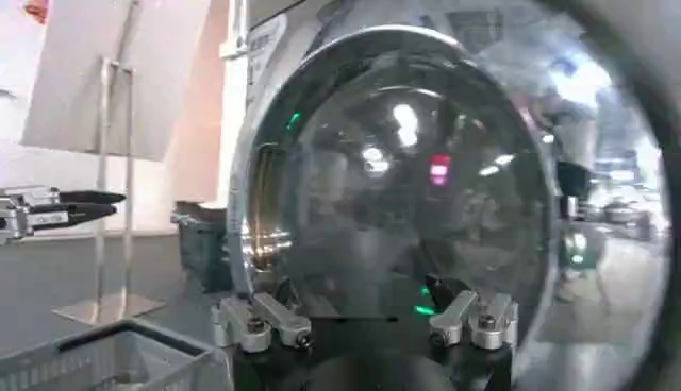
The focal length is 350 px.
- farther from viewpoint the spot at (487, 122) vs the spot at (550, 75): the spot at (487, 122)
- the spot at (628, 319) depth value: 10.9 in
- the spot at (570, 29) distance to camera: 11.5 in
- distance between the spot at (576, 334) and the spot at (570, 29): 10.1 in
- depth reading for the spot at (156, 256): 96.6 in
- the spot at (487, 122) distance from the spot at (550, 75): 2.9 in
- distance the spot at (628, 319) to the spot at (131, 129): 67.4 in
